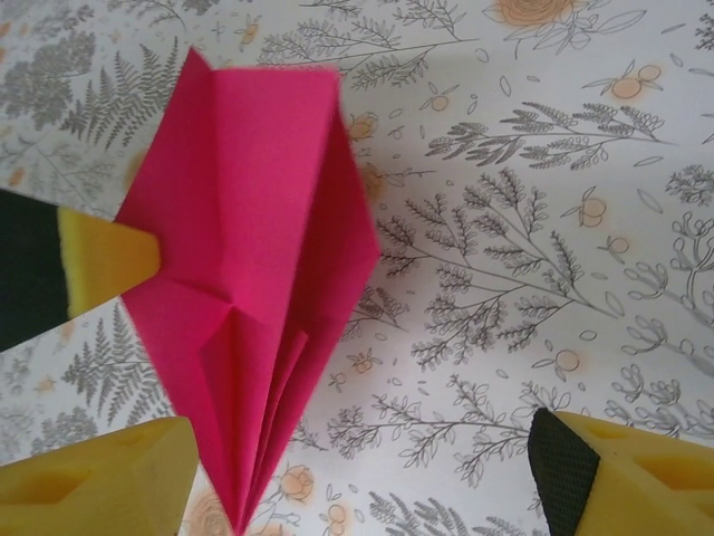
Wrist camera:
What's the camera depth reading for the spot at (154, 213), in millimeters? Digits only.
167
Between the spot at (480, 150) and the spot at (137, 241), which is at greater depth?
spot at (480, 150)
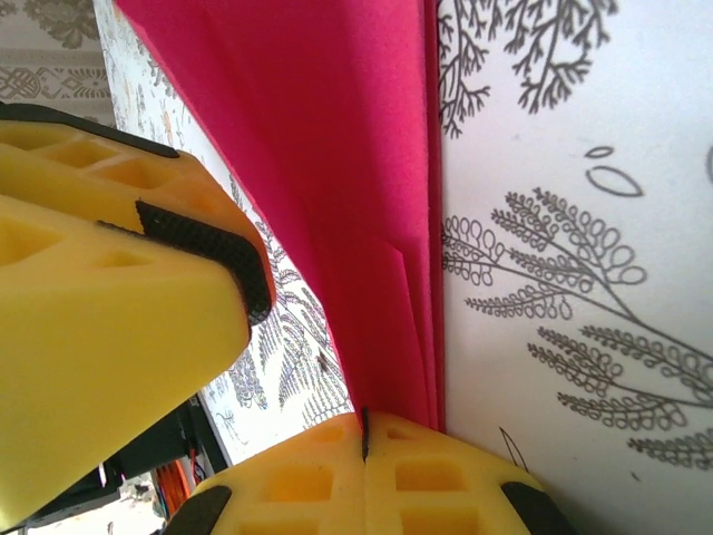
What's the camera depth reading for the spot at (396, 408), in millimeters? Digits only.
86
Between the spot at (506, 483) and the spot at (318, 305), which is at greater depth?
spot at (318, 305)
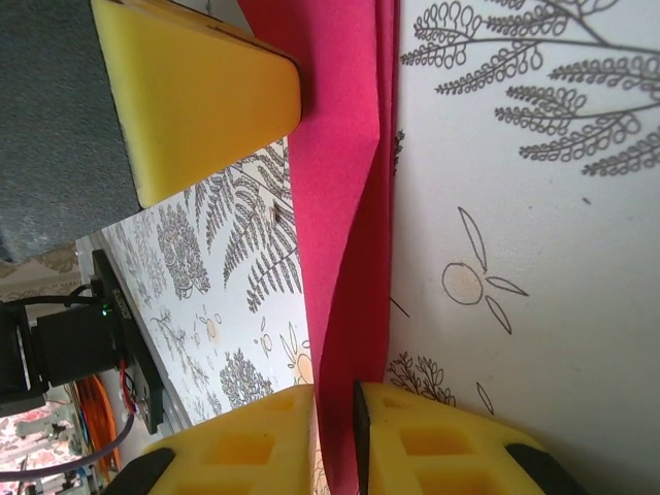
What's the camera depth reading for the spot at (385, 376), in millimeters? Digits only.
95
Between the spot at (171, 354) and the spot at (127, 104), which is at greater depth?
spot at (171, 354)
